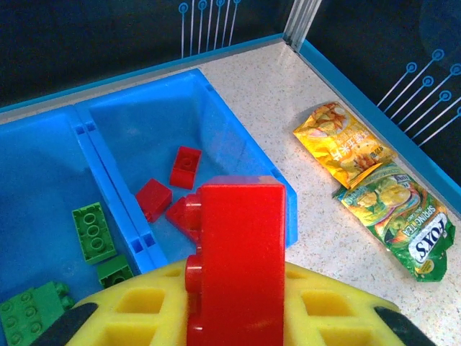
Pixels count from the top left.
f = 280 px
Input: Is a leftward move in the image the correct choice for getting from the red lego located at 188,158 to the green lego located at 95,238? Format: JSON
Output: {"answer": "yes"}
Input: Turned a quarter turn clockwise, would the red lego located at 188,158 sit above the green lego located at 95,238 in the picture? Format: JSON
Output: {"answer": "no"}
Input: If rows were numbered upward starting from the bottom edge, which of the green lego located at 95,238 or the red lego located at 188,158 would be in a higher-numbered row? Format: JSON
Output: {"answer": "the red lego"}
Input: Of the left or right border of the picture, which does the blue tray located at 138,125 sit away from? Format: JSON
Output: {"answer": "right"}
